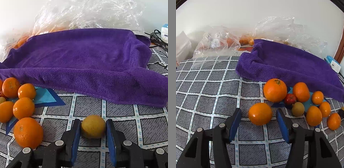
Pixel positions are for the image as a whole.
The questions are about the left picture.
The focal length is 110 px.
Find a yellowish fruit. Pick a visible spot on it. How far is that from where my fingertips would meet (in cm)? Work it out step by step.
Where the fingertips would meet: at (94, 124), depth ≈ 12.9 cm
Yellowish fruit: at (93, 127), depth ≈ 10.4 cm
Ahead = object depth - fingertip depth = 10.4 - 12.9 = -2.5 cm
Right of the fingertips ≈ -0.1 cm
Down from the fingertips ≈ -0.5 cm
Distance = √(ahead² + right² + down²) = √((-2.5)² + (-0.1)² + (-0.5)²) = 2.6 cm
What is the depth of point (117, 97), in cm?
14.0
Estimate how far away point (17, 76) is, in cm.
17.4
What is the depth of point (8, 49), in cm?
28.3
